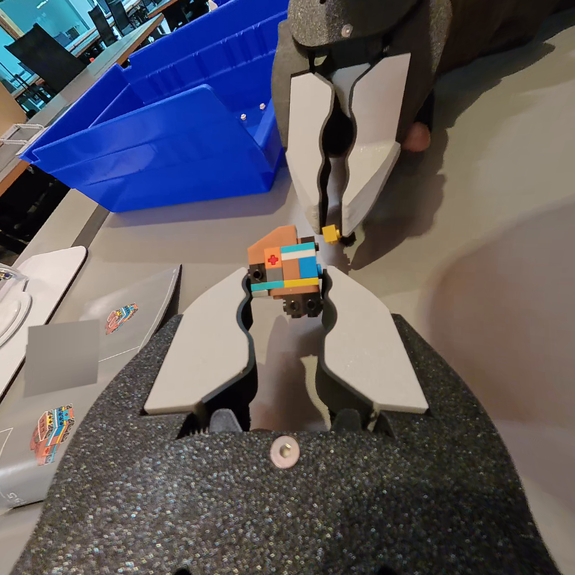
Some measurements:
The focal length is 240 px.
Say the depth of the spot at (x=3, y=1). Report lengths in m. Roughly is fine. 3.99 metres.
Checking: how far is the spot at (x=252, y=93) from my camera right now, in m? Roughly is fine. 0.34 metres.
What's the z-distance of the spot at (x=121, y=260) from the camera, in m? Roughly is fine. 0.29 metres.
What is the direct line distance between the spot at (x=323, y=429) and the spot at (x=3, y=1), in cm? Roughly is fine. 777 centimetres.
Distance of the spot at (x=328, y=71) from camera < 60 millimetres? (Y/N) N.
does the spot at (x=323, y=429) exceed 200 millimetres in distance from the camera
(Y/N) N.
